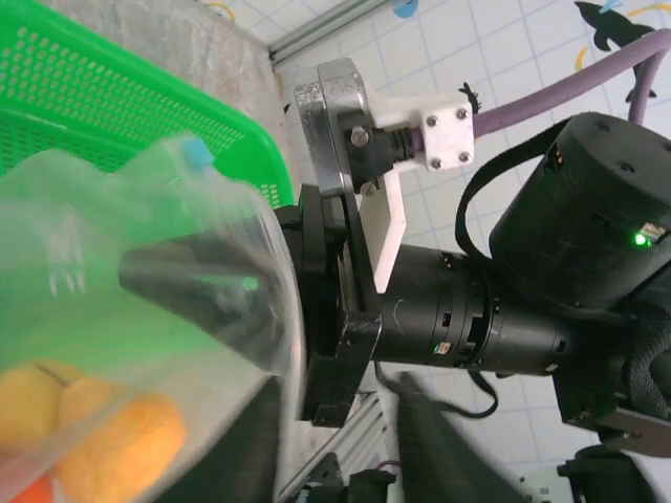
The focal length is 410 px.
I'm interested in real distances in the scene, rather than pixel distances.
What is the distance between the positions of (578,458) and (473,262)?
323 millimetres

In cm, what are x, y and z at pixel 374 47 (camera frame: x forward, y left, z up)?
(78.6, -7.8, 39.6)

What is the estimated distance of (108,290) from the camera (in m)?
0.158

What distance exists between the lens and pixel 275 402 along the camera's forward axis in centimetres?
7.7

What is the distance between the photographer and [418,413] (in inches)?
2.86

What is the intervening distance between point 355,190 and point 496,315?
0.281 ft

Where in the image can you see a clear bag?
(156,261)

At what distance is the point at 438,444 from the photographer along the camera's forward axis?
0.063 m

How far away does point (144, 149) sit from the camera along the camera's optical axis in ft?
1.502

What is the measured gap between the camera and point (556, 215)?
14.5 centimetres

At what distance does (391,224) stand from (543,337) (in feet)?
0.303

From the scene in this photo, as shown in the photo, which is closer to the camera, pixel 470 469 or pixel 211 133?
pixel 470 469

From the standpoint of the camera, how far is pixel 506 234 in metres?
0.169

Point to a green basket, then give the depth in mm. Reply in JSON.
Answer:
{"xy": [95, 93], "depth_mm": 369}

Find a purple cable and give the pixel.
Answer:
[587,78]

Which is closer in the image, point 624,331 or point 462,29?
point 624,331

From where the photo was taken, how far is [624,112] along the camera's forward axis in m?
0.623

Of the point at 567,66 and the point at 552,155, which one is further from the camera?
the point at 567,66

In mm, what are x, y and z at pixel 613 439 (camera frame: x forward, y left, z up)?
(183, -126, -84)

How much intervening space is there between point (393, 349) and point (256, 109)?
627mm
